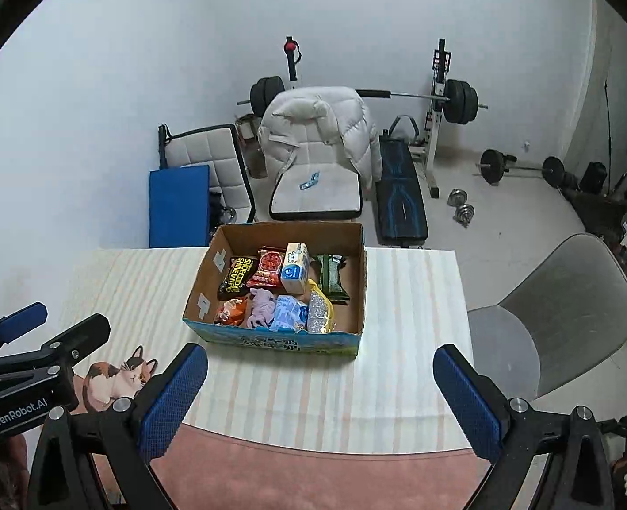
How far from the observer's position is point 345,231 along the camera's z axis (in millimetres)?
578

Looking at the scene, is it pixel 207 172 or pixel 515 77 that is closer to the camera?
pixel 207 172

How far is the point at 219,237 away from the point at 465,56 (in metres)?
2.063

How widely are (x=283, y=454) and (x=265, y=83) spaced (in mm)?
1829

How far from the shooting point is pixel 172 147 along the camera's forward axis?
107.5 centimetres

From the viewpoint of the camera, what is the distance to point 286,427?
425mm

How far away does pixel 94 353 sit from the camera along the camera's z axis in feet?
1.779

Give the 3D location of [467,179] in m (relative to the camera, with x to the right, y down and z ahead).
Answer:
(1.222, -0.618, 1.879)

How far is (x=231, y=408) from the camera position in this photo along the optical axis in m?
0.453

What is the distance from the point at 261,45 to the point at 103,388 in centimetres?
208.1

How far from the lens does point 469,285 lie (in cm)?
131.7

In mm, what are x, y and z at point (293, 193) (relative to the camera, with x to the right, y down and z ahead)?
(-97, -296, 1286)

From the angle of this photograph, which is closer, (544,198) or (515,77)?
(515,77)

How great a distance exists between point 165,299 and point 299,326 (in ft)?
1.244

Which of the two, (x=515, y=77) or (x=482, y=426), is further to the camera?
(x=515, y=77)

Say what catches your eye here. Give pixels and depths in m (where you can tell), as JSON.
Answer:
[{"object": "grey chair", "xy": [565, 313]}, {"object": "weight bench", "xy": [400, 198], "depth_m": 1.573}]

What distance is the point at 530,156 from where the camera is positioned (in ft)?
6.030

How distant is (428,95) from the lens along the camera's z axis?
1.432 m
